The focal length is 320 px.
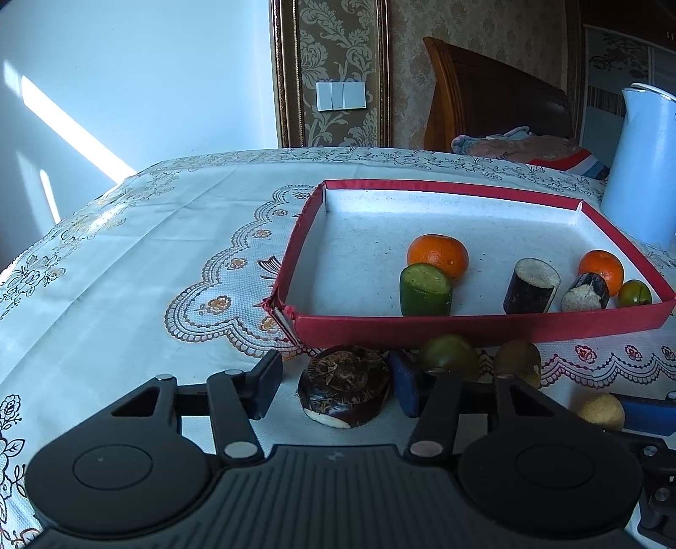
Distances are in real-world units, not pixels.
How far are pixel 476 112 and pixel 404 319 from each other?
51.29 inches

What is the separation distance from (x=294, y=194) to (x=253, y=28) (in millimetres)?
657

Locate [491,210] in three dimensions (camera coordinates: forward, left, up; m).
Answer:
(0.307, -0.169, 0.077)

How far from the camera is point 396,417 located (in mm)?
140

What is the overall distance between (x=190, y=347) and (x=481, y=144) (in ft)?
3.79

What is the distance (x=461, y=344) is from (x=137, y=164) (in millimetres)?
880

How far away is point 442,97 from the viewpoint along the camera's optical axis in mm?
1003

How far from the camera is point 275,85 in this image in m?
0.72

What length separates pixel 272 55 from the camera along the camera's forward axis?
0.67 metres

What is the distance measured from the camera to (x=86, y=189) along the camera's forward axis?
0.63 m

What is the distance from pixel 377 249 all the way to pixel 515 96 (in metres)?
1.64

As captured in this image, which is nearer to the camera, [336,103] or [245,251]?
[245,251]

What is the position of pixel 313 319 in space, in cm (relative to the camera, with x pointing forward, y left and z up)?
(15.4, 1.0, -1.9)

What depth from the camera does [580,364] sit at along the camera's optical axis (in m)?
0.15

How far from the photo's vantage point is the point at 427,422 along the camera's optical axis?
0.07 m

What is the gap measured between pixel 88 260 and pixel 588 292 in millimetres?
459

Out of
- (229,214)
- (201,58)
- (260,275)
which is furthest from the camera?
(201,58)

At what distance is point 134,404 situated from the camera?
75 mm

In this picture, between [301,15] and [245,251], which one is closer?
[245,251]

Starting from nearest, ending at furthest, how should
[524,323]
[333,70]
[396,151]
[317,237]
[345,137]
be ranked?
1. [524,323]
2. [317,237]
3. [396,151]
4. [333,70]
5. [345,137]

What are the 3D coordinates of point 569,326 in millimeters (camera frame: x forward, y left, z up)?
(154, -144, -28)

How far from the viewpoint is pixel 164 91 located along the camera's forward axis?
0.63 meters

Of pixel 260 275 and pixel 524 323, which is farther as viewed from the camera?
pixel 260 275
